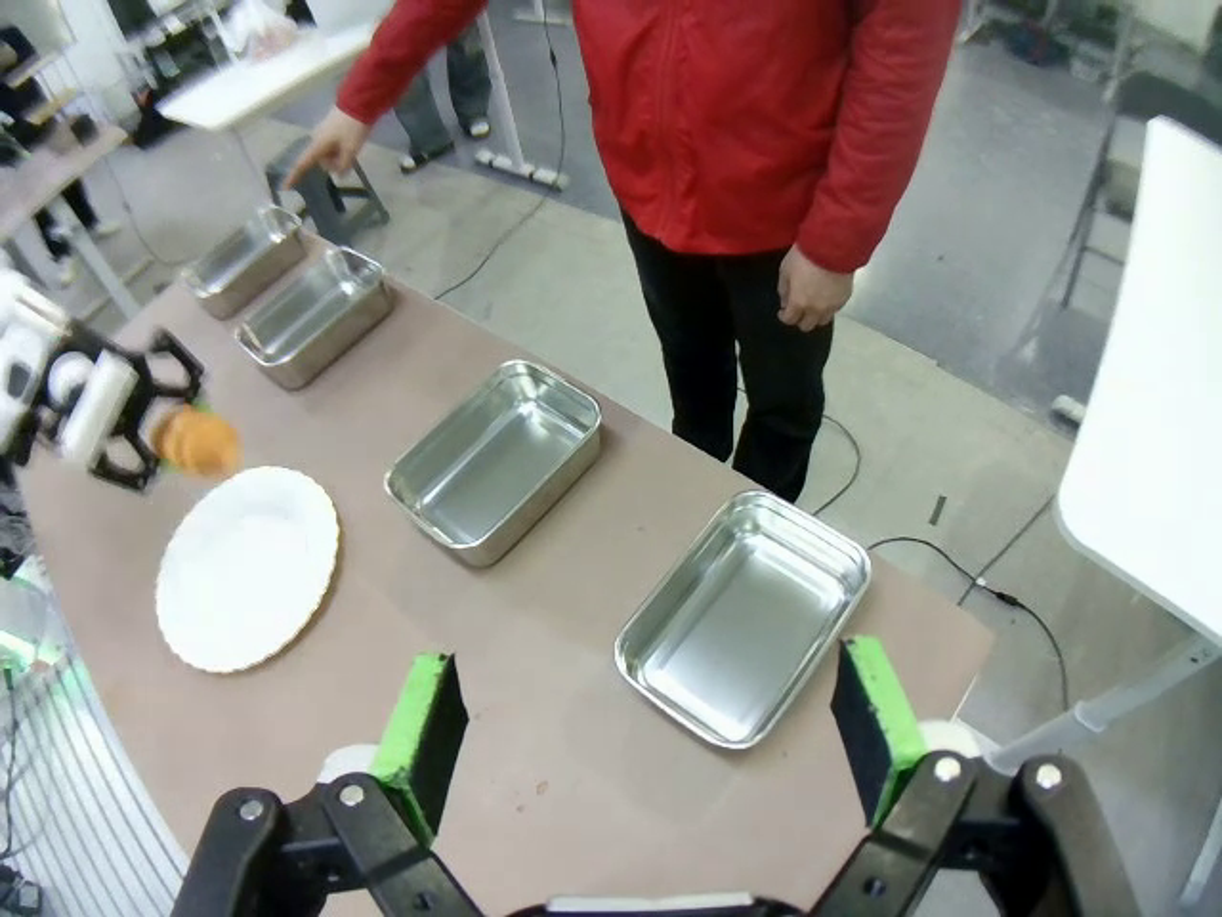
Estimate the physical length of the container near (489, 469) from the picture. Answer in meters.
0.19 meters
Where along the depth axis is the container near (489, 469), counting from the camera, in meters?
0.65 meters
